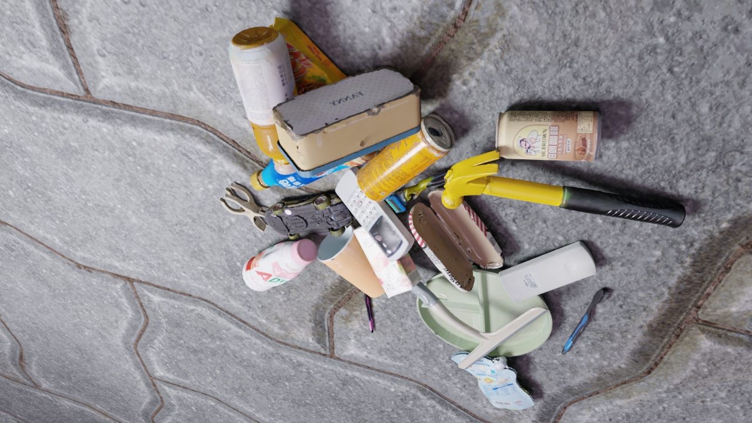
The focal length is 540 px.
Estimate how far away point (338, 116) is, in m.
0.61
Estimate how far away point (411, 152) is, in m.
0.70
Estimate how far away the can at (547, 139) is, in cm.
64.5
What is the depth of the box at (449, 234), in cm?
79.2
